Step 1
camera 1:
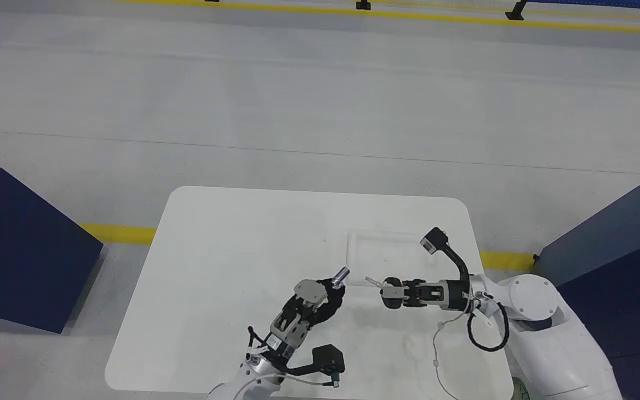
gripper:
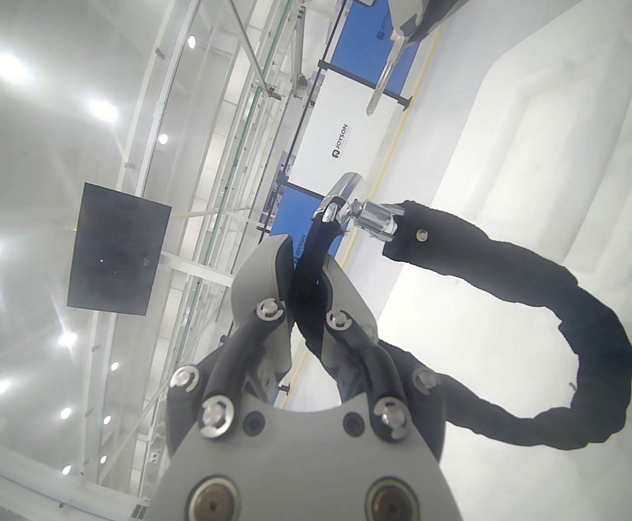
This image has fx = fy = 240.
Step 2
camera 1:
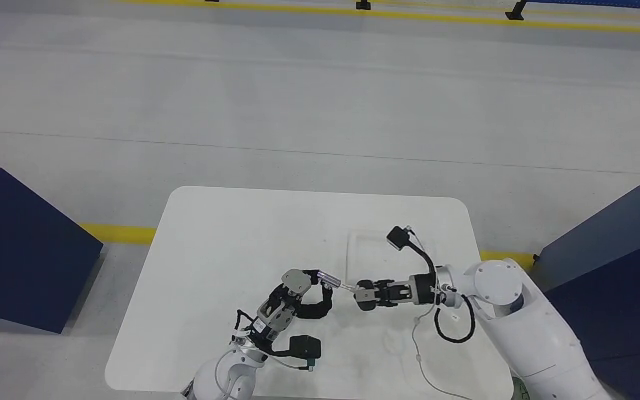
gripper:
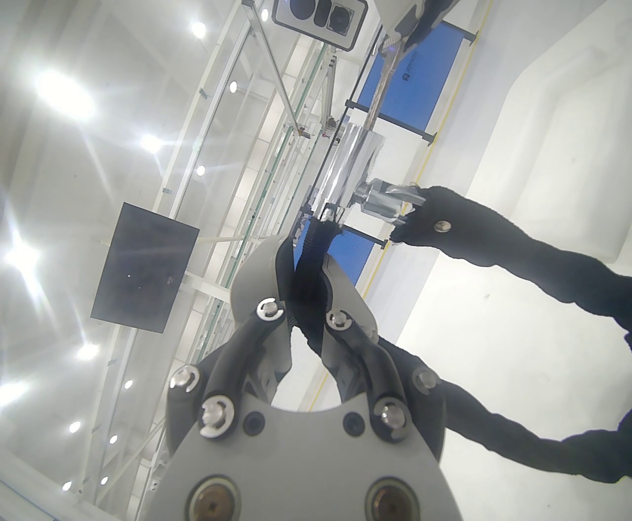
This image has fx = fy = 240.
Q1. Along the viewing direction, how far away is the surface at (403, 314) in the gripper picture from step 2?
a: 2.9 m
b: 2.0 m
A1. b: 2.0 m

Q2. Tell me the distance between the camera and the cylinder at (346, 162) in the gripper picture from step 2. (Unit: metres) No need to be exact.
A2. 0.1 m.

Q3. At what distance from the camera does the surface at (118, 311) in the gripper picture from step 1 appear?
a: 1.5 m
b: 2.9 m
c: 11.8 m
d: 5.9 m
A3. b: 2.9 m

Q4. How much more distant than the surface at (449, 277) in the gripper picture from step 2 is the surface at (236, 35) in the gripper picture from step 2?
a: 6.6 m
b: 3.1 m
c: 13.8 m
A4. b: 3.1 m

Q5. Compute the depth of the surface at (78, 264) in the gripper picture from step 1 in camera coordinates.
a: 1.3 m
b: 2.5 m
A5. b: 2.5 m

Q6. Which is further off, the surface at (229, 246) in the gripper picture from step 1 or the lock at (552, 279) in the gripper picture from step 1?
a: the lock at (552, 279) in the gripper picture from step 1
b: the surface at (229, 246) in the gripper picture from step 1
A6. b: the surface at (229, 246) in the gripper picture from step 1

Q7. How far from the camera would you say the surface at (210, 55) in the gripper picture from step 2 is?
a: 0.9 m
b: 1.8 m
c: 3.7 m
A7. c: 3.7 m

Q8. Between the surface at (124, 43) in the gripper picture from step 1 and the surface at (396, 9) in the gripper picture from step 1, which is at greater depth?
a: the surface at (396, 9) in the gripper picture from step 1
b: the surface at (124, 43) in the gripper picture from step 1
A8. b: the surface at (124, 43) in the gripper picture from step 1

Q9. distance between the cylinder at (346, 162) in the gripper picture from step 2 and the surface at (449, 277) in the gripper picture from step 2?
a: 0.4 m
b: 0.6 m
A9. a: 0.4 m

